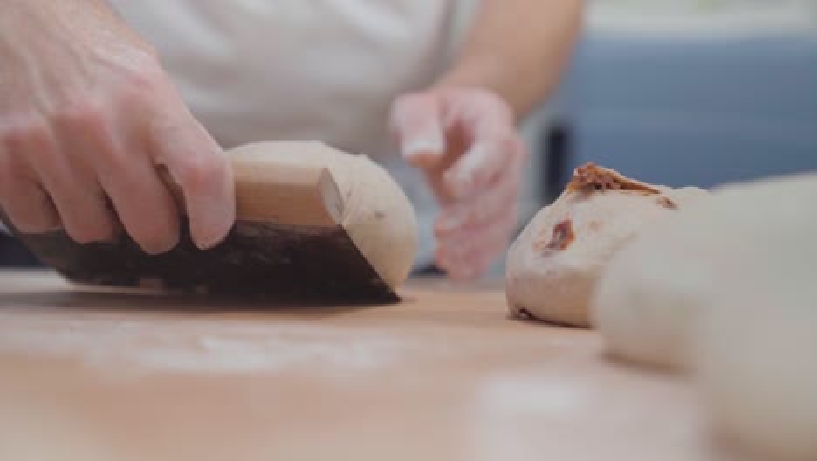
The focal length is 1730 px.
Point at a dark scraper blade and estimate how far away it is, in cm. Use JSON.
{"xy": [227, 264], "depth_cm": 73.5}
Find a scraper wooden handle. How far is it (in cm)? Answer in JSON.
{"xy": [280, 192], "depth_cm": 67.6}
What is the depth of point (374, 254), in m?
0.722
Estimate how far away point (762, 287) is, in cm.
48.0
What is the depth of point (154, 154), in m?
0.686
